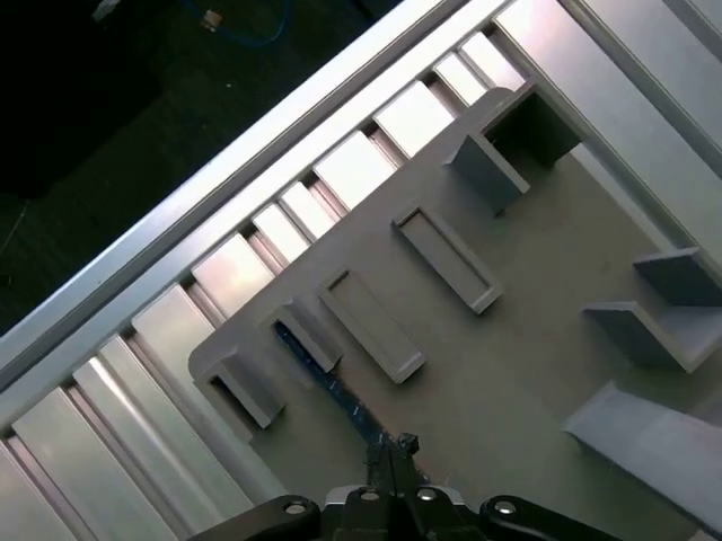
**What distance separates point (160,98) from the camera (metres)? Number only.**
1.065

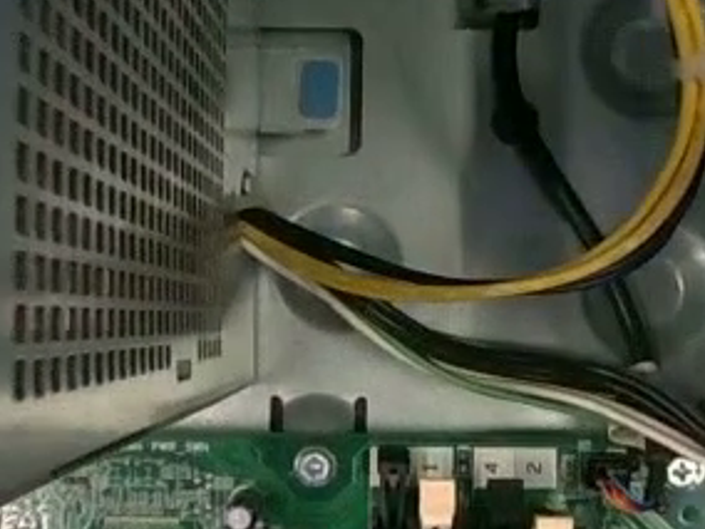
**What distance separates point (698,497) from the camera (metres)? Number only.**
0.192

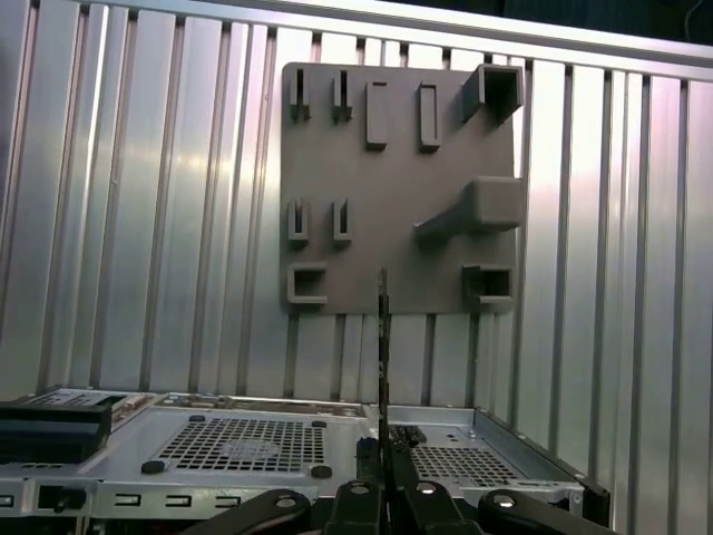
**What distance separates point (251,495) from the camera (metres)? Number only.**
0.202

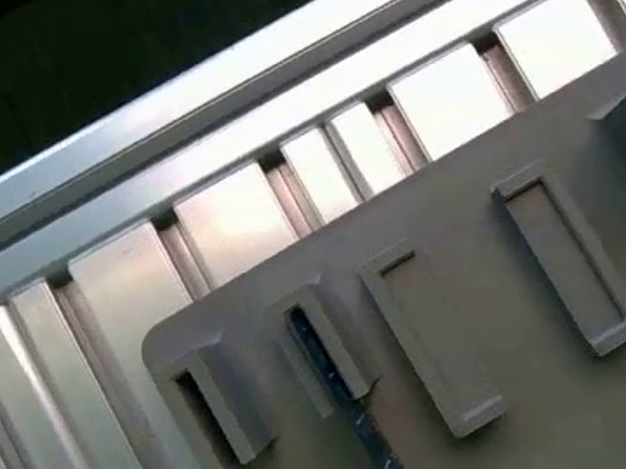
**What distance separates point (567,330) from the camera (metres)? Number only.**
0.202

